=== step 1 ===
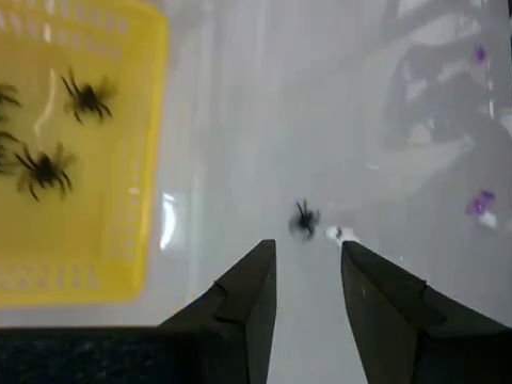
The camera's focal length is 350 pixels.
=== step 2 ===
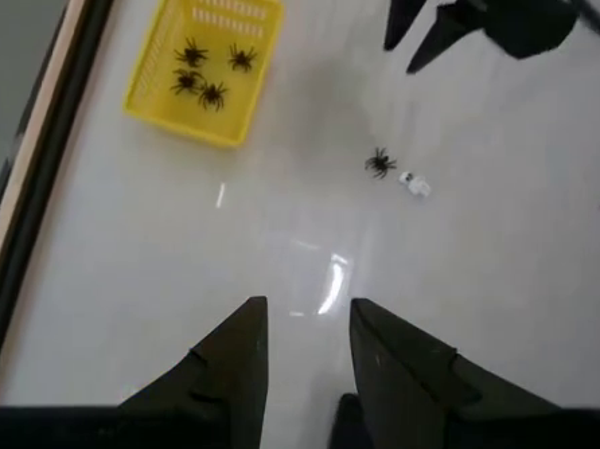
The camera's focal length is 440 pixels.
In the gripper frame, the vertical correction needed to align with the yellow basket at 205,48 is 88 millimetres up.
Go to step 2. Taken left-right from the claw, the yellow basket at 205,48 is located 81 millimetres left.
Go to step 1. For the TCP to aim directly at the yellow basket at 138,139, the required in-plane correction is 89 millimetres left and 19 millimetres up.
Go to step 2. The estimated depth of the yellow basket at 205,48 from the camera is 450 millimetres.
